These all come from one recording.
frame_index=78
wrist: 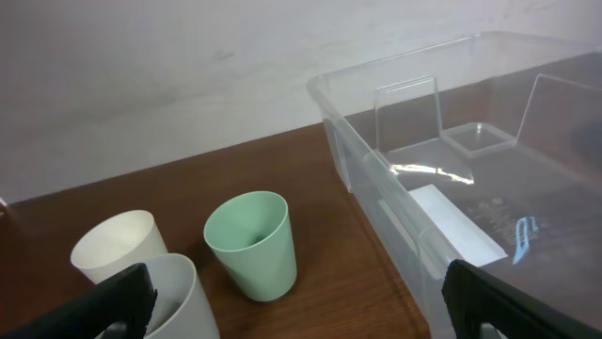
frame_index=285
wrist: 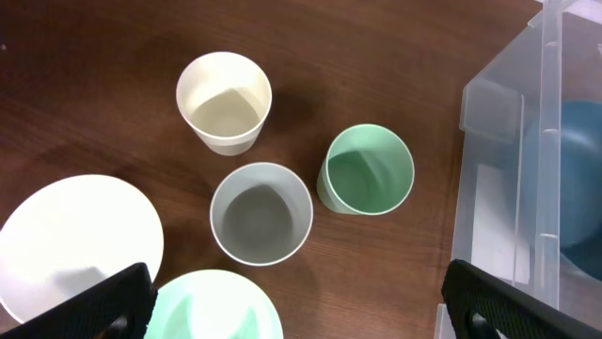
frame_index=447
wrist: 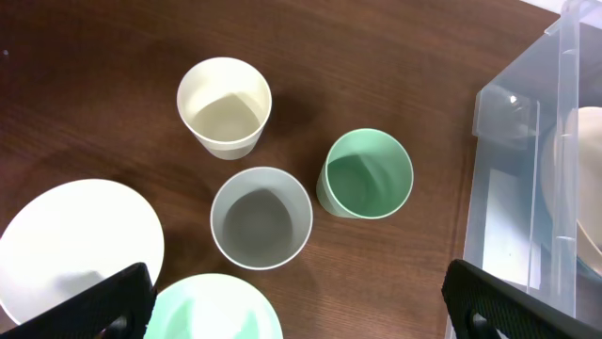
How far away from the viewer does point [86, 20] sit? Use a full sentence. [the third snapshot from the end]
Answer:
From where the picture was taken, point [86, 20] is about 0.495 m away.
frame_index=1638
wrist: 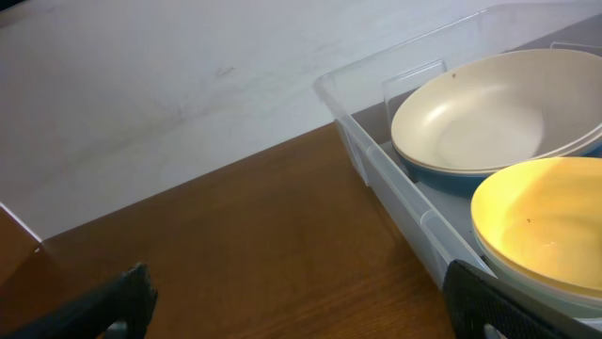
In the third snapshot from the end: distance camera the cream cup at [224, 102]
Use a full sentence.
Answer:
Judging by eye, the cream cup at [224, 102] is 0.317 m from the camera.
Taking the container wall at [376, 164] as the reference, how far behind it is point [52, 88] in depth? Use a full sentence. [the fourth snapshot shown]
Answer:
Taking the container wall at [376, 164] as the reference, point [52, 88] is farther away by 0.328 m.
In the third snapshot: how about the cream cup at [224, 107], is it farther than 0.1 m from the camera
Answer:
yes
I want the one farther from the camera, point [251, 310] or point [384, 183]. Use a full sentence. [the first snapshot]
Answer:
Checking point [251, 310] against point [384, 183], the farther from the camera turns out to be point [251, 310].
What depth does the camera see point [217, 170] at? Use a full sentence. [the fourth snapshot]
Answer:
The distance between the lens and point [217, 170] is 0.637 m.
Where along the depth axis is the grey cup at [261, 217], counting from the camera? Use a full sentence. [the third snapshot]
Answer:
Measured from the camera, the grey cup at [261, 217] is 0.309 m away.
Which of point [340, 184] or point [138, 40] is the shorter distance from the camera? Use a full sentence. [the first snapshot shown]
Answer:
From the camera's viewpoint, the closer of point [340, 184] and point [138, 40] is point [340, 184].
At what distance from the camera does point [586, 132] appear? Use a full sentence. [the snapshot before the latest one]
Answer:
Along the camera's viewing axis, point [586, 132] is 0.353 m out.
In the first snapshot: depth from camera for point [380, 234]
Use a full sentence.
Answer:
Point [380, 234] appears at a camera distance of 0.305 m.
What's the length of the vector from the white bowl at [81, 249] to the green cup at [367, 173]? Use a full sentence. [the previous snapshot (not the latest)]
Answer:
The Euclidean distance from the white bowl at [81, 249] to the green cup at [367, 173] measures 0.283 m.
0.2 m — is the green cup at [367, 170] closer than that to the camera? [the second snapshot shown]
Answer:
no
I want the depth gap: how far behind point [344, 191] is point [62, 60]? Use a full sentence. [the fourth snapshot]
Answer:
Relative to point [344, 191], point [62, 60] is further back by 0.097 m.
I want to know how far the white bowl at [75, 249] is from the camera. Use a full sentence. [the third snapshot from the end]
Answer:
The estimated depth of the white bowl at [75, 249] from the camera is 0.272 m.
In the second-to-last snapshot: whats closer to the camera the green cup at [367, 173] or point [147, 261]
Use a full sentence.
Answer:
For the green cup at [367, 173] versus point [147, 261], closer to the camera is point [147, 261].
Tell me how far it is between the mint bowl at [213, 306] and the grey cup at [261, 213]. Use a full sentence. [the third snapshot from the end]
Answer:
The actual distance between the mint bowl at [213, 306] and the grey cup at [261, 213] is close to 0.096 m.
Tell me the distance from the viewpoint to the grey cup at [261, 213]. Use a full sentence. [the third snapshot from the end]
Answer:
Seen from the camera, the grey cup at [261, 213] lies at a depth of 0.308 m.
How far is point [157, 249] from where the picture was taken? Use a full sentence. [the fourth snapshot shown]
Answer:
From where the picture was taken, point [157, 249] is about 0.468 m away.
